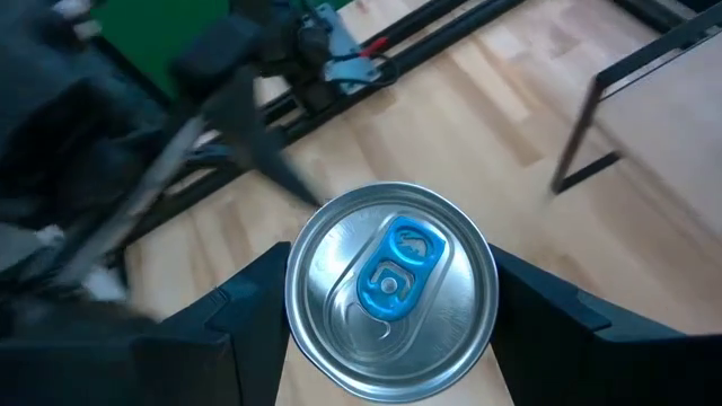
* **pixel <487, 164> or pixel <547, 291> in front:** pixel <547, 291>
* **farther target (pixel <650, 169>, pixel <155, 174>):** pixel <650, 169>
* **pixel <650, 169> ↔ pixel <547, 291> distance (centimetres):** 21.3
* **farther item, pixel <505, 292> vs pixel <296, 177>:** pixel <296, 177>
* **pixel <423, 272> depth (centimetres):** 8.8
* **pixel <505, 292> / pixel <155, 174> distance (centimetres):** 15.7
